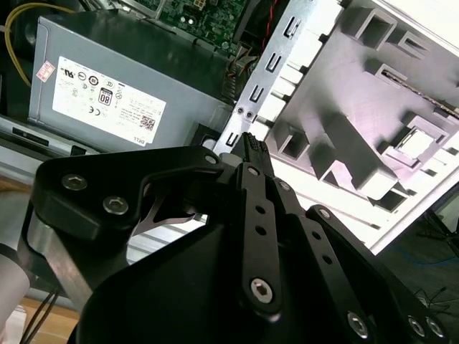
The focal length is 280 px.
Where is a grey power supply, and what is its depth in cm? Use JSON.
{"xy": [120, 84], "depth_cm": 20.1}
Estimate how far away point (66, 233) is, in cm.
7.2
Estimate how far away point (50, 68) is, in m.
0.196
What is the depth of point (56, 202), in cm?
7.0
